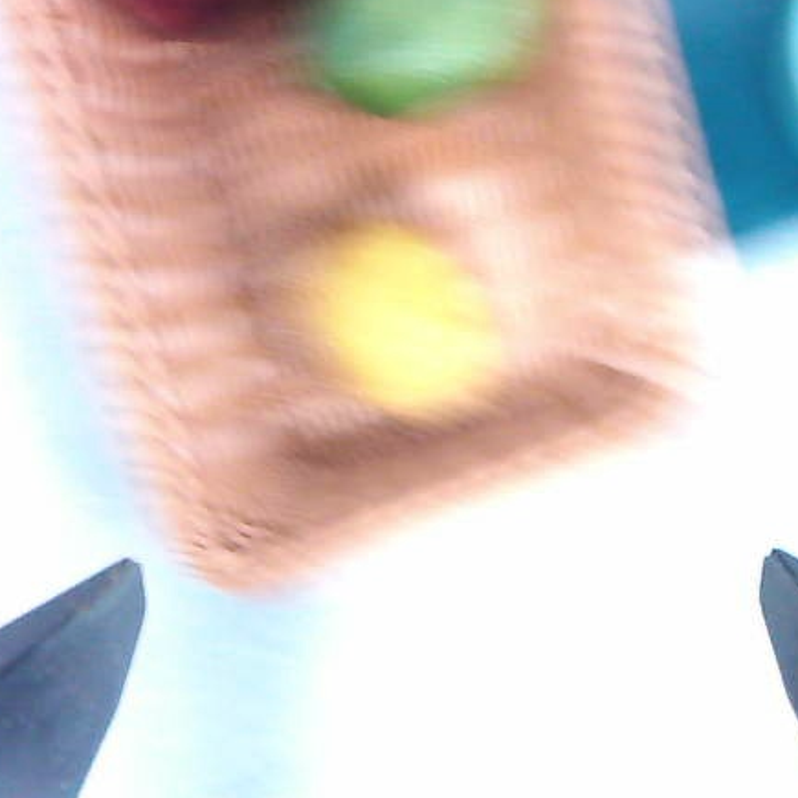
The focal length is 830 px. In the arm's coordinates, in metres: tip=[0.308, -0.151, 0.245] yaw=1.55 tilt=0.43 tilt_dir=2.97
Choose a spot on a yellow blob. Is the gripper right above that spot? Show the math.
Yellow blob: pixel (399, 347)
Spot straight below the gripper: (428, 497)
Gap right in the image ~ -0.010 m
Gap up in the image ~ 0.052 m
Image right, in the arm's axes = (cos(yaw), sin(yaw)) = (cos(1.55), sin(1.55)) = (0.021, 1.000)
Image up, in the arm's axes = (-sin(yaw), cos(yaw)) = (-1.000, 0.021)
Move = gap right * image right + gap up * image up = -0.010 * (0.021, 1.000) + 0.052 * (-1.000, 0.021) = (-0.052, -0.009) m
Target = tip + move = (0.308, -0.151) + (-0.052, -0.009) = (0.256, -0.160) m
Length of the move = sqrt((-0.052)**2 + (-0.009)**2) = 0.053 m
Lined up (within 0.02 m)? 0.053 >= 0.02, so no
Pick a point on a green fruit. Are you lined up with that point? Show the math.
Green fruit: pixel (428, 19)
Spot straight below the gripper: (428, 497)
Gap right in the image ~ 0.001 m
Gap up in the image ~ 0.162 m
Image right, in the arm's axes = (cos(yaw), sin(yaw)) = (cos(1.55), sin(1.55)) = (0.021, 1.000)
Image up, in the arm's axes = (-sin(yaw), cos(yaw)) = (-1.000, 0.021)
Move = gap right * image right + gap up * image up = 0.001 * (0.021, 1.000) + 0.162 * (-1.000, 0.021) = (-0.162, 0.004) m
Target = tip + move = (0.308, -0.151) + (-0.162, 0.004) = (0.146, -0.147) m
Length of the move = sqrt((-0.162)**2 + 0.004**2) = 0.162 m
Lined up (within 0.02 m)? 0.162 >= 0.02, so no
